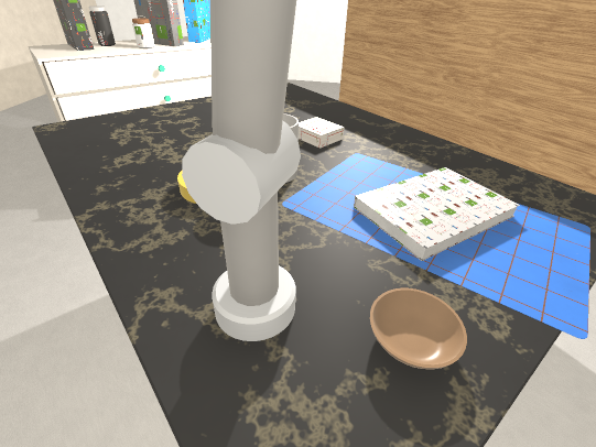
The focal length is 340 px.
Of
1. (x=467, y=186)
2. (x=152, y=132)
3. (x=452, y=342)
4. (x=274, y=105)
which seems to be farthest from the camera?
(x=152, y=132)

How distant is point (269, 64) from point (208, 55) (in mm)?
1540

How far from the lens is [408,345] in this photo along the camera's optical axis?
337 mm

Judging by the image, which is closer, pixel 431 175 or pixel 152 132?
pixel 431 175

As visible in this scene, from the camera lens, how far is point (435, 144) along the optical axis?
75.2cm

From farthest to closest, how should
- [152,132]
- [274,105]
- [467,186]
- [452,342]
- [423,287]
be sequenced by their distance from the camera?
[152,132]
[467,186]
[423,287]
[452,342]
[274,105]

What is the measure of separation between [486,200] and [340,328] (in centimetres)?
33.6

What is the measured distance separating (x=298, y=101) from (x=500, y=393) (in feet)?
2.83

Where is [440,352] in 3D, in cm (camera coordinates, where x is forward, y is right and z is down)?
(32.9, 13.9, 12.6)

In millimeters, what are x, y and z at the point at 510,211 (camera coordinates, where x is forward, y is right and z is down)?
(515, 330, -18)

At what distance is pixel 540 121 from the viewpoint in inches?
32.89

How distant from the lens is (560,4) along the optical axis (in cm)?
72.5

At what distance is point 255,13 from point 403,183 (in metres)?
0.43

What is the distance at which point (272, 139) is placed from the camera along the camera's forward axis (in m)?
0.24

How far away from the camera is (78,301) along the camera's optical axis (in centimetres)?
113.8

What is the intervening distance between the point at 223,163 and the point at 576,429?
112.1 cm

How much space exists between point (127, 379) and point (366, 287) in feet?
2.73

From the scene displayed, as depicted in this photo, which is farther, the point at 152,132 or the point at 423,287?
the point at 152,132

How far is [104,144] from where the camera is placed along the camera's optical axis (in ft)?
2.31

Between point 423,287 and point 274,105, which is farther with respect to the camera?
point 423,287

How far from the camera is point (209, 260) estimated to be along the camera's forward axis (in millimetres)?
434

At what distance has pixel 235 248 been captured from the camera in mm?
292

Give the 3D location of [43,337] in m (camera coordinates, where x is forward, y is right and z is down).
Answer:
(1.027, -0.756, 0.339)
